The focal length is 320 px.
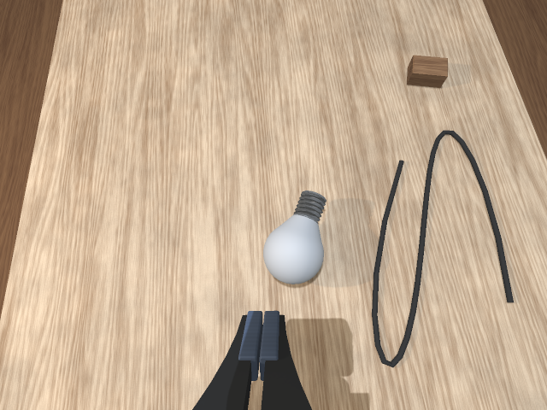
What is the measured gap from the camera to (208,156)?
355 mm

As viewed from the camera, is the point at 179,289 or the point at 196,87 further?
the point at 196,87

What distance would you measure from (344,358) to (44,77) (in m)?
1.706

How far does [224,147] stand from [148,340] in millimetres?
211

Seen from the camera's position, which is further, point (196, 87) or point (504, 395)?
point (196, 87)

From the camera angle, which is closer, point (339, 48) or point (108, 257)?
point (108, 257)

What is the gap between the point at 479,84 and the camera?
36.5 cm

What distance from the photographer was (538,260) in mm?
298

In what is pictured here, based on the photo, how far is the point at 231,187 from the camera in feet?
1.121

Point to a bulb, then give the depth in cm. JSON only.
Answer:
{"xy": [297, 243], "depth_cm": 26.3}

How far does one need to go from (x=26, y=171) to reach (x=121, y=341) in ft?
4.234

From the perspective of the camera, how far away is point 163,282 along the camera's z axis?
313mm

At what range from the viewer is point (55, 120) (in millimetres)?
384

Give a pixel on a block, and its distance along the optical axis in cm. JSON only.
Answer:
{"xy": [427, 71], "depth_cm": 35.0}

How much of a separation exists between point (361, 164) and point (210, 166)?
0.166m

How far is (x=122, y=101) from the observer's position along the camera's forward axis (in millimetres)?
388

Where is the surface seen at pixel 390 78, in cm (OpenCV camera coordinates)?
(13.9, -15.1, 37.5)

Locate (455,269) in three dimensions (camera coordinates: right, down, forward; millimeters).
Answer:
(173, 61, 300)

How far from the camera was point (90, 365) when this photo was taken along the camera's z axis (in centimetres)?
29.2
